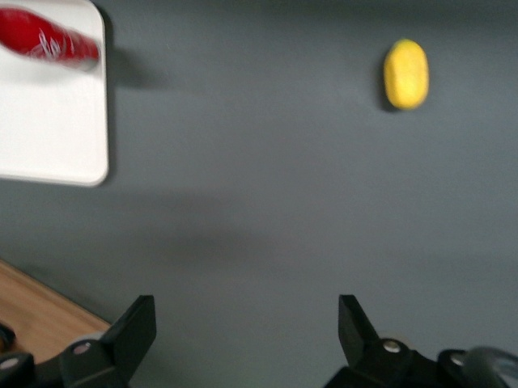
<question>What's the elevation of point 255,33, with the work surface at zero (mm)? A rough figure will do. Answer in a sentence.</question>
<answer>Point 255,33 is 0 mm above the work surface.</answer>
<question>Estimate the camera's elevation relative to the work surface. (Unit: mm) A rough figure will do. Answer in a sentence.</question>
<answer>The lens's height over the work surface is 468 mm.</answer>
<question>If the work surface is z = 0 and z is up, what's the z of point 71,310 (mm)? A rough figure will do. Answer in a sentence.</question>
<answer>Measured up from the work surface, point 71,310 is at 20 mm.</answer>
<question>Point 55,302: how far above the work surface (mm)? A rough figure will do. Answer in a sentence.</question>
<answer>Measured up from the work surface, point 55,302 is at 23 mm.</answer>
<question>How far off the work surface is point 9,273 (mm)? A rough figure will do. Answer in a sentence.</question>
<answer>Relative to the work surface, the height of point 9,273 is 20 mm.</answer>
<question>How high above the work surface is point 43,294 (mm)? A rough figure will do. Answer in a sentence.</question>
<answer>Point 43,294 is 21 mm above the work surface.</answer>
